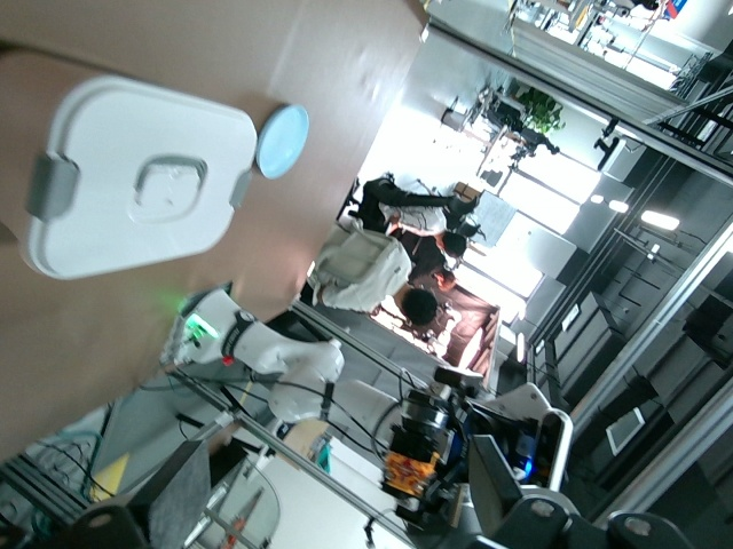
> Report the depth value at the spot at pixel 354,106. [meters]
Roughly 1.335 m
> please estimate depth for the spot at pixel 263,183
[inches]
Roughly 43.7 in
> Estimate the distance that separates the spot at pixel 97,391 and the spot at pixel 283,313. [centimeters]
Roughly 95.4 cm
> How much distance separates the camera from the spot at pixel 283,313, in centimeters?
Roughly 188.3 cm
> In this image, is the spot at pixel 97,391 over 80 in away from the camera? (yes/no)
No
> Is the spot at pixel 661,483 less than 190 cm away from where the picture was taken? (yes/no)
Yes
